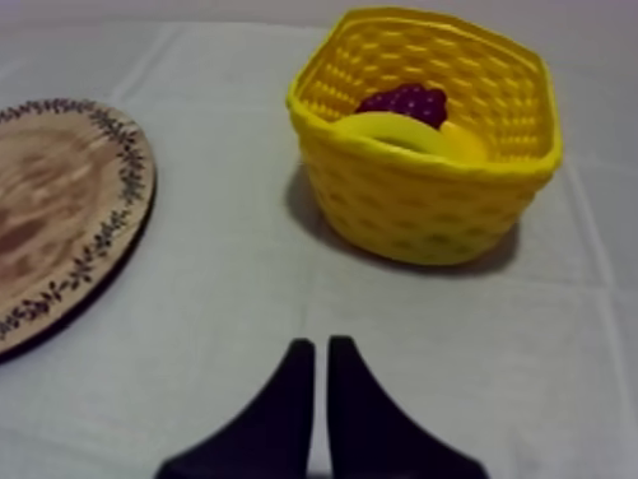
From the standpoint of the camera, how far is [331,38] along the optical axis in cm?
35.8

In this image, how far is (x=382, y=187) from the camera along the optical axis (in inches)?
11.18

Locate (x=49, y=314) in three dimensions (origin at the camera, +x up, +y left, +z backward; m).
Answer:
(-0.047, 0.173, -0.280)

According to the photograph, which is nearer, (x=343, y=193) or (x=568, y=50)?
(x=343, y=193)

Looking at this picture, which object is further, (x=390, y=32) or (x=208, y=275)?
(x=390, y=32)

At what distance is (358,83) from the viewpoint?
415 millimetres

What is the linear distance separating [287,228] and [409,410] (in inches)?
6.14

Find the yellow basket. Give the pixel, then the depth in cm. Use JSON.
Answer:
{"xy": [433, 210], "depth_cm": 28.7}

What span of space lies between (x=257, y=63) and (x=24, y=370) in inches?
15.22

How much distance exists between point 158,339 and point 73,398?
6.5 centimetres

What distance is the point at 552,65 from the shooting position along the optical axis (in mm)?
570

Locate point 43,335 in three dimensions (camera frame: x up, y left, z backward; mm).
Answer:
(-61, 177, -279)

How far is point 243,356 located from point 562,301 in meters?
0.222

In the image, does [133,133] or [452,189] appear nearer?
[452,189]

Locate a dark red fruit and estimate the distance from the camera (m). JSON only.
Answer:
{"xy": [408, 100], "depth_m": 0.413}

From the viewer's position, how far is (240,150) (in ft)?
1.337

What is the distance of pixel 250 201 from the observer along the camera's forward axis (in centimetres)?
36.8

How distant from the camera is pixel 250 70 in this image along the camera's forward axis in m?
0.499

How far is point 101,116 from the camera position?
42.0 cm

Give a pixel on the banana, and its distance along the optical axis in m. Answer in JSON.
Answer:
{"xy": [408, 133], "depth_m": 0.353}
